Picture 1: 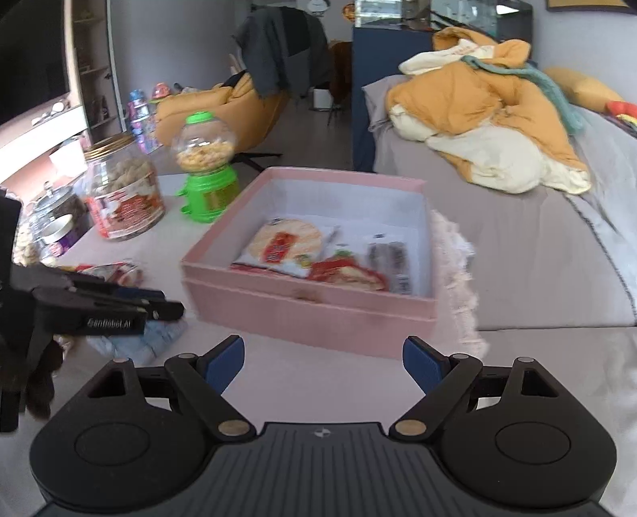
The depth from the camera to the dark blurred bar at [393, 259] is 30.6 cm.
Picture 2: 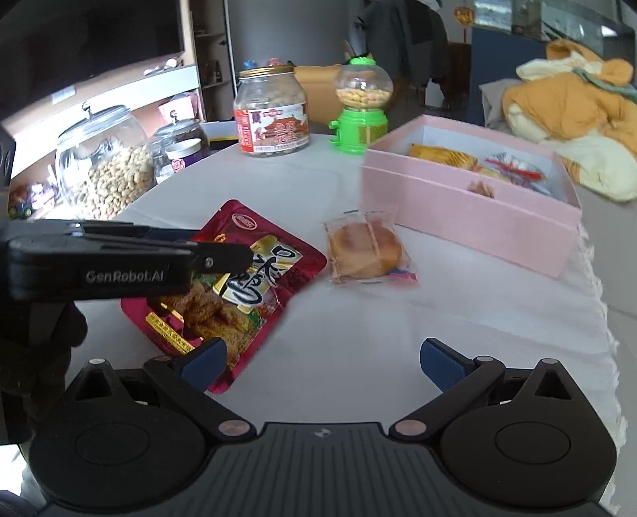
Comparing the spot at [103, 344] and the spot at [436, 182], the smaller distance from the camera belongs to the spot at [103, 344].
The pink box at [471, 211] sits 22.0 cm from the camera.
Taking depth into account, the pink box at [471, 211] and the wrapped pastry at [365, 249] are 9.7 cm apart.
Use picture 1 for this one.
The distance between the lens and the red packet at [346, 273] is 27.6 cm.
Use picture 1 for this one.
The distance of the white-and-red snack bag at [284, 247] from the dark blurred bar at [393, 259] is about 11.4 cm.
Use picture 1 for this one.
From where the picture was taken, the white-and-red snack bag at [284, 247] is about 31.2 cm away.
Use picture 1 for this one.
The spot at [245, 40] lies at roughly 104.4 cm from the camera.
